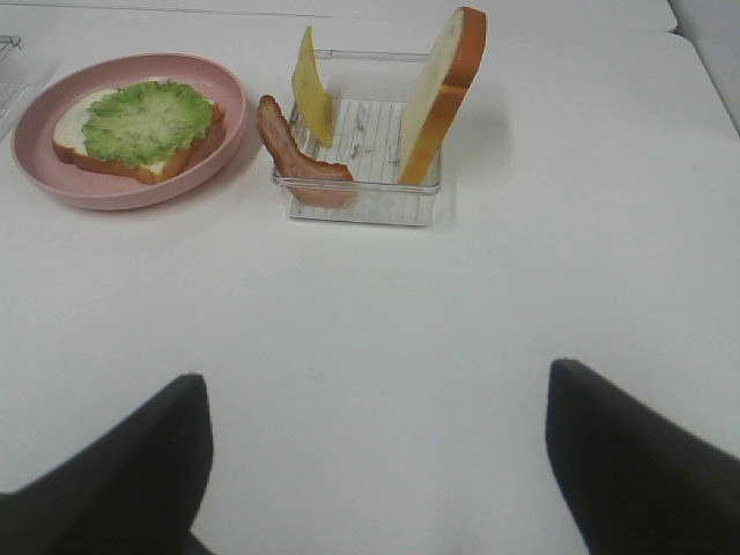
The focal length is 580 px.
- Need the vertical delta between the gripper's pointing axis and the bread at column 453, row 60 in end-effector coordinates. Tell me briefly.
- Should be 2.2 inches up.
